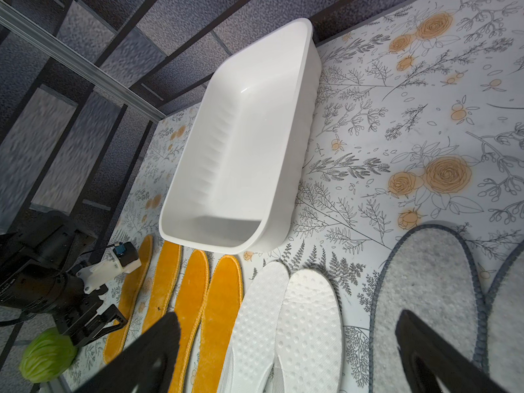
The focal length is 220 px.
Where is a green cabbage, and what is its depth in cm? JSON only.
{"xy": [50, 352], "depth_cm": 47.2}
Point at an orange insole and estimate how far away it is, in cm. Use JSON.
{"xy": [225, 293], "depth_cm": 32.1}
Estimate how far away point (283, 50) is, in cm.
39.7
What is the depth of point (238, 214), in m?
0.368
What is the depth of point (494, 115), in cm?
21.5
